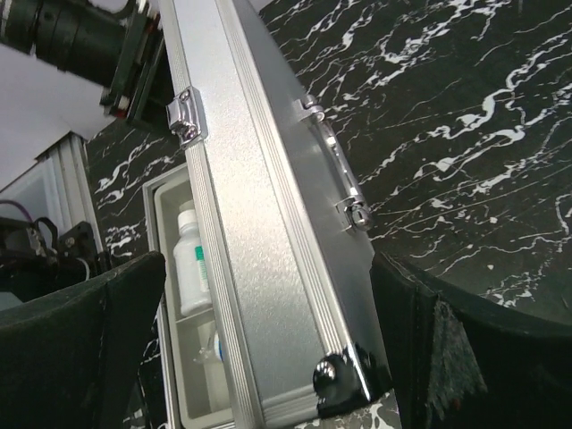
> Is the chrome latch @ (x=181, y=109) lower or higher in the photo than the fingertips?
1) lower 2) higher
2
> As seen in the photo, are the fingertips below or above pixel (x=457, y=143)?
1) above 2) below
2
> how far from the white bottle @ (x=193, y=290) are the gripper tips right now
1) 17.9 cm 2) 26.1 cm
1
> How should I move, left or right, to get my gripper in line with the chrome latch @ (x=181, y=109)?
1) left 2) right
1
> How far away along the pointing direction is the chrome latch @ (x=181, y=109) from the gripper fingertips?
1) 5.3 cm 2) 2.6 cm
1
